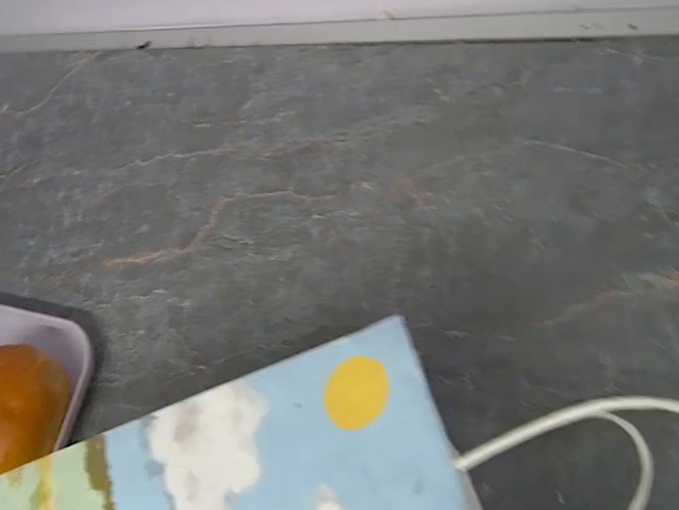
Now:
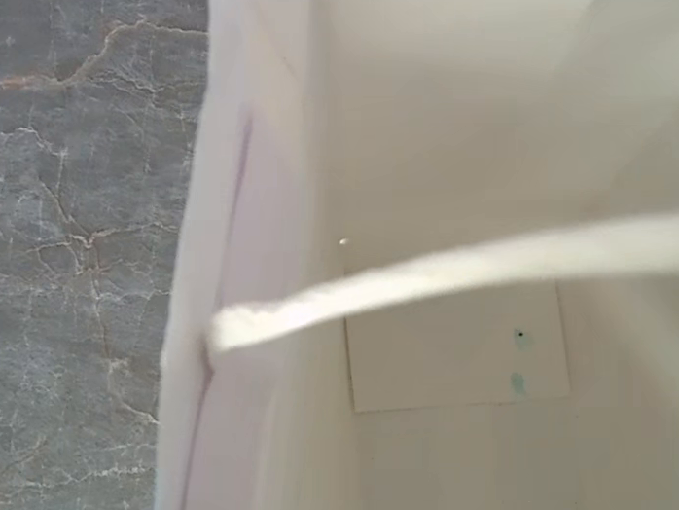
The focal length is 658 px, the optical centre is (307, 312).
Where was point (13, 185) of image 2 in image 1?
[151, 335]
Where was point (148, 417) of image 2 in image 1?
hidden
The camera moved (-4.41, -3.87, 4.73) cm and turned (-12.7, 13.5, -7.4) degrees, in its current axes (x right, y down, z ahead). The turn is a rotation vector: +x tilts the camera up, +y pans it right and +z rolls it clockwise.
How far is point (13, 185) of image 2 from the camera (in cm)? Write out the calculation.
Same point in image 1: (151, 335)
Lens distortion: small, but non-square pixels can throw off triangulation
Depth ≈ 37.7 cm
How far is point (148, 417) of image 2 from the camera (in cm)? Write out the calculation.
Same point in image 1: hidden, so can't triangulate
Depth ≈ 34.5 cm
